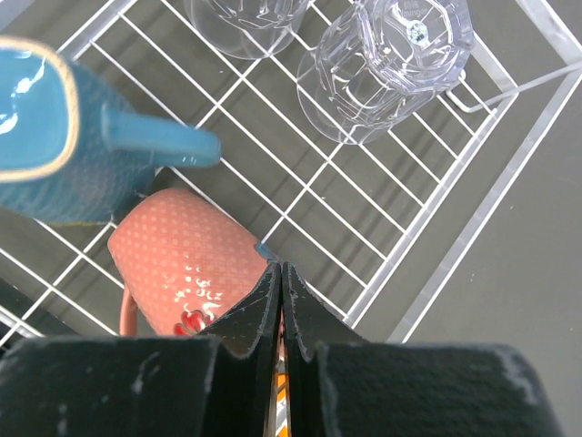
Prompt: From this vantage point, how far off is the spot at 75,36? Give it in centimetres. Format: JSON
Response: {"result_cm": 21.0}

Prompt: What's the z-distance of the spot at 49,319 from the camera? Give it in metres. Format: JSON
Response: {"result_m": 0.238}

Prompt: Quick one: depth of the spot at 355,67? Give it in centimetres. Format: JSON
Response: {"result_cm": 19.7}

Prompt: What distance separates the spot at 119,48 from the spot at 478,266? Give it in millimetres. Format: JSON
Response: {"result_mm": 362}

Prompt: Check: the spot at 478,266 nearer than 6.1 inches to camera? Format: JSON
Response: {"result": false}

